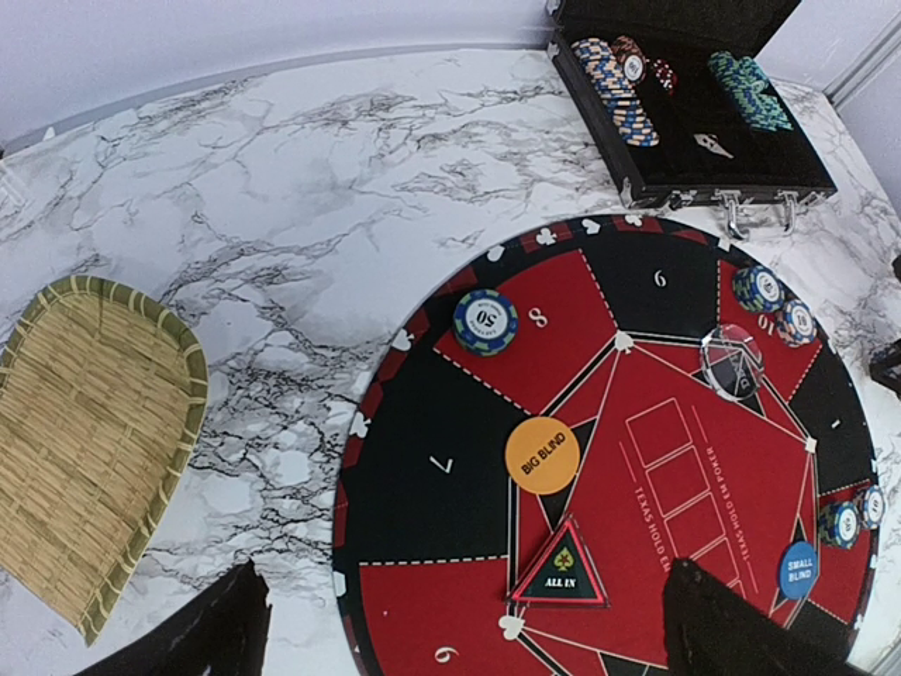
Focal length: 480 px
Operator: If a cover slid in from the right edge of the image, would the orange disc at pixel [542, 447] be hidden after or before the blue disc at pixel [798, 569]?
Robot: after
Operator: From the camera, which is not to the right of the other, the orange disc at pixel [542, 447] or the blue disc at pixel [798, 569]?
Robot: the orange disc
